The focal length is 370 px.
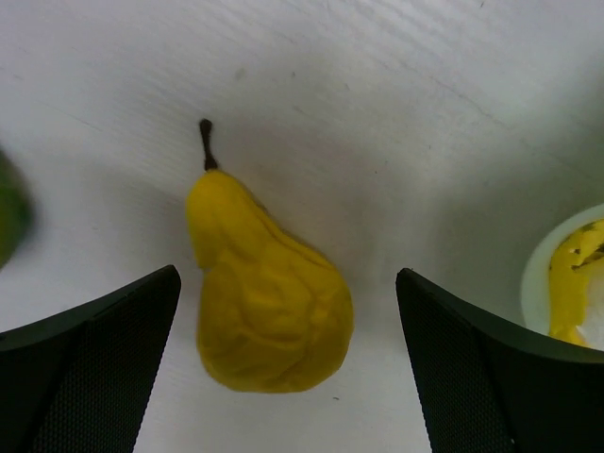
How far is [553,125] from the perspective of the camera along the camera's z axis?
5.50 inches

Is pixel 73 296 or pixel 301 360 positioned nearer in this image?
pixel 301 360

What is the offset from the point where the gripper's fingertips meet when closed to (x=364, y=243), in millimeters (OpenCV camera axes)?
(35, -12, 18)

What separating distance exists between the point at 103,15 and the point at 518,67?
145 mm

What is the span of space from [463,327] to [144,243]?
13.9 cm

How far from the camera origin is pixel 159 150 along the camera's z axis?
0.481 feet

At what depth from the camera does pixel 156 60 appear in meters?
0.13

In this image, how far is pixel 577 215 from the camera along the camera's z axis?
15.6 centimetres

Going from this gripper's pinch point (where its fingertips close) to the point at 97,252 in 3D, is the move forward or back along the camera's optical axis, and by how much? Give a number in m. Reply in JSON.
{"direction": "forward", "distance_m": 0.022}

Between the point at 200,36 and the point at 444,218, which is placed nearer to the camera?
the point at 200,36

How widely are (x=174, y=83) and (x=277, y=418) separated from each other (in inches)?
8.01

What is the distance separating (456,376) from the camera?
0.09 metres

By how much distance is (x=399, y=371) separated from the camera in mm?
212

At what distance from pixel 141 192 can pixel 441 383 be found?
133mm

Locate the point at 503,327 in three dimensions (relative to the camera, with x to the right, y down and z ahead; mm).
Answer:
(47, 22, 86)

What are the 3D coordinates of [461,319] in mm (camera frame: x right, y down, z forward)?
(39, 22, 91)

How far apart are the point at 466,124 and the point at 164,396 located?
0.729 feet

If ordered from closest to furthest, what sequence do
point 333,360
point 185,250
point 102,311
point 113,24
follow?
point 102,311 < point 113,24 < point 333,360 < point 185,250

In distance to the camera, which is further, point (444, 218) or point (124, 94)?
point (444, 218)

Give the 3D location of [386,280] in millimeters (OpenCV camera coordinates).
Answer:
(41, 23, 178)

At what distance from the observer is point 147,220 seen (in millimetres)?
163

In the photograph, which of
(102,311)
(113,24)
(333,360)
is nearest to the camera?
(102,311)

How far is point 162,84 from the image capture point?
0.440 ft

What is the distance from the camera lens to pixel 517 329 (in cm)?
8.5

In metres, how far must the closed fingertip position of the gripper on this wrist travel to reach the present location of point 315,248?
0.03

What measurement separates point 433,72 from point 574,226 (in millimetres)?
92

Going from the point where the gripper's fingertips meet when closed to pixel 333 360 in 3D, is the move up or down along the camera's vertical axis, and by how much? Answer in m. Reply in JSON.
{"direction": "down", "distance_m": 0.035}
